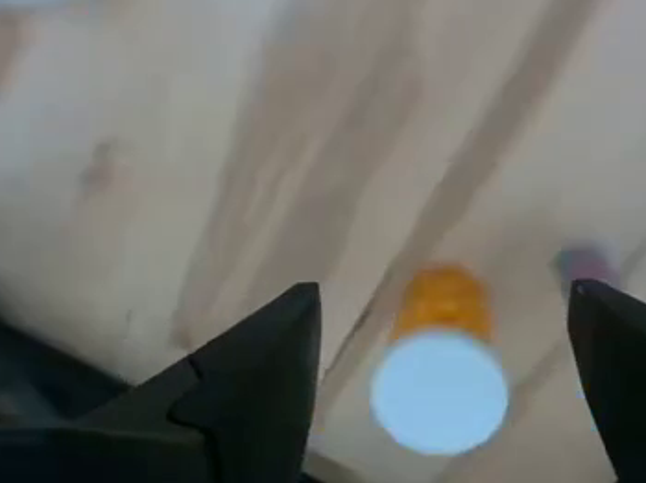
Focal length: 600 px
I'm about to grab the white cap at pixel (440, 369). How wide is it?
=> approximately 43 mm
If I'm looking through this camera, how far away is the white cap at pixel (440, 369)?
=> approximately 191 mm
